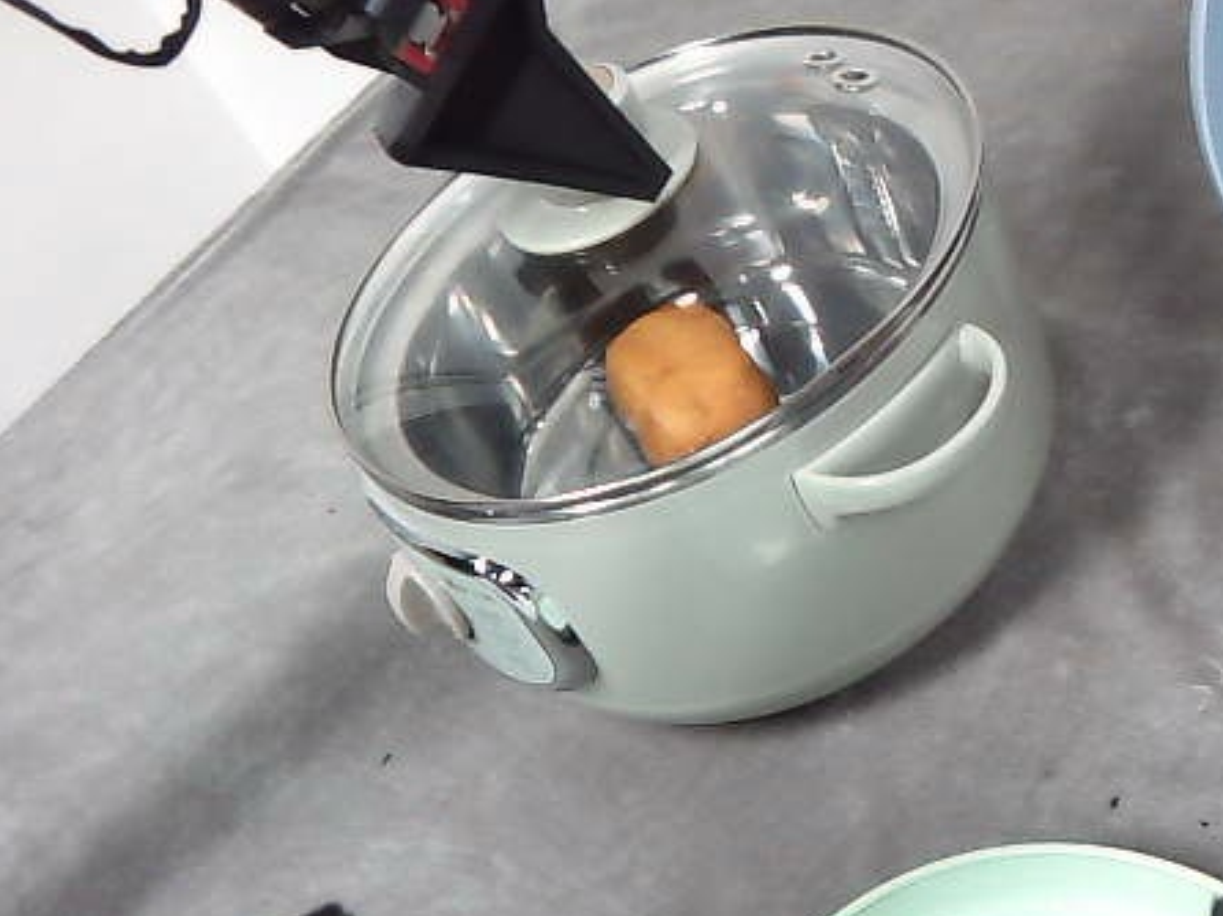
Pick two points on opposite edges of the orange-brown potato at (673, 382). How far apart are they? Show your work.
Physical size ≈ 5.0 cm
Opposite edges: (620, 414), (738, 344)
Size in the image = √((738 - 620)² + (414 - 344)²) = 137 px
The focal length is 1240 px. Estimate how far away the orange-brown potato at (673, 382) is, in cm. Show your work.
Depth = focal length · physical size / size in the image = 1240 · 5.0 / 137 = 45.3 cm
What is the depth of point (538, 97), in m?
0.370
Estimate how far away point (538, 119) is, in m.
0.373
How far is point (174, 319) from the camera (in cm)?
82.3
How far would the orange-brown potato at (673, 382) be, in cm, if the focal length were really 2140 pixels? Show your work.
Depth = focal length · physical size / size in the image = 2140 · 5.0 / 137 = 78.1 cm
